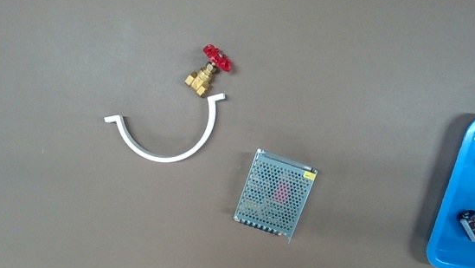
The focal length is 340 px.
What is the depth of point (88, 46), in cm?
53.9
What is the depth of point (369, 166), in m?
0.56
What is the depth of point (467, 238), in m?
0.58
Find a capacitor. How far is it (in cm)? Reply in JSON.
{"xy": [468, 218], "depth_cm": 54.6}
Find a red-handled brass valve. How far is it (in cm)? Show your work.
Location: (199, 81)
Edge pixels: (190, 86), (222, 53)
Size in the image = sqrt((222 - 190)^2 + (86 - 53)^2) = 46 px
Physical size: about 7.0 cm
Depth = focal length * physical size / size in the image = 340 * 7.0 / 46 = 51.7 cm
